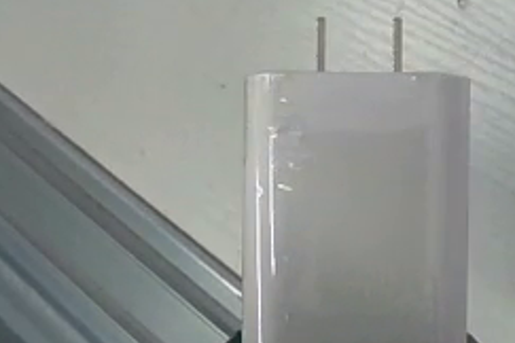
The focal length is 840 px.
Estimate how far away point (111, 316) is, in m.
0.31
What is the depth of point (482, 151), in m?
0.21
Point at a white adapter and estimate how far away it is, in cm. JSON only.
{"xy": [359, 155], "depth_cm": 11.1}
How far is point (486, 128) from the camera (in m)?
0.21
